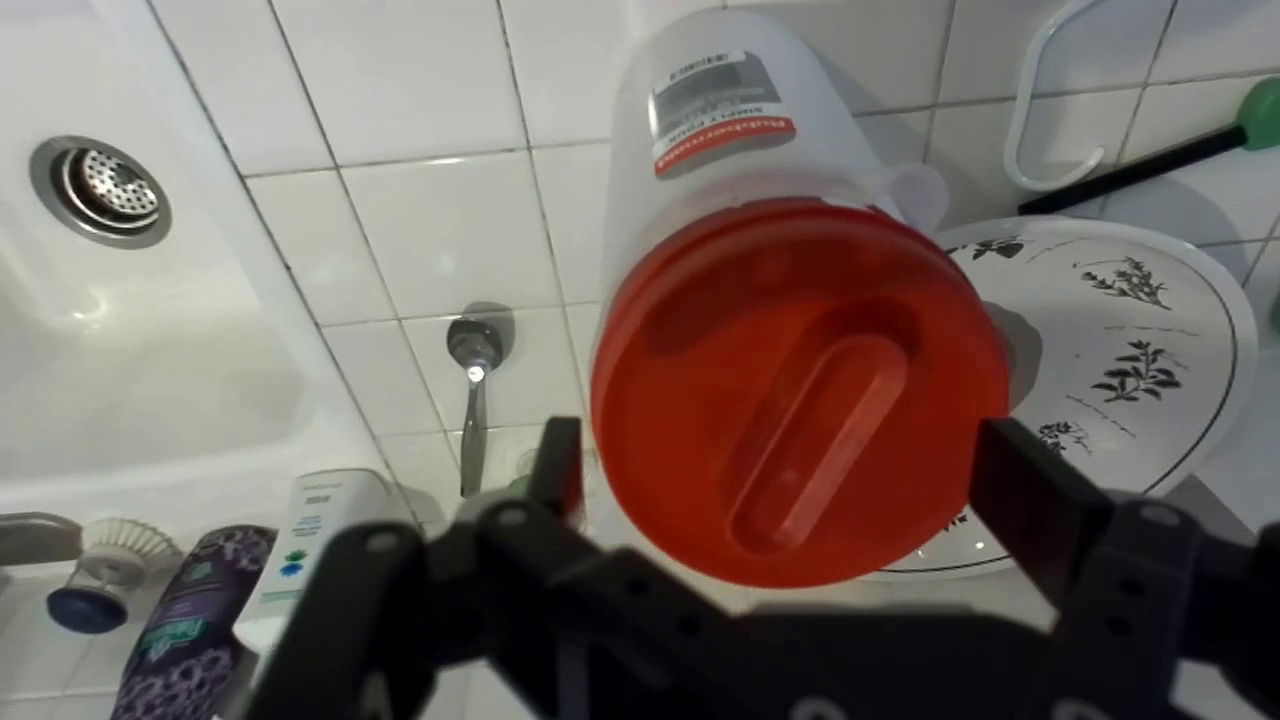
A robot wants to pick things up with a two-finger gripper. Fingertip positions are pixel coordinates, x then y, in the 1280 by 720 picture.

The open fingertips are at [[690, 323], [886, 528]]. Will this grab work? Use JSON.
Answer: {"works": false, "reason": "slips"}

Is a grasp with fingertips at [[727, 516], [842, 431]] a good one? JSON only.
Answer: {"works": false, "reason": "too_narrow"}

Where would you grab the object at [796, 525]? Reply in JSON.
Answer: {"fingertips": [[718, 548], [917, 313]]}

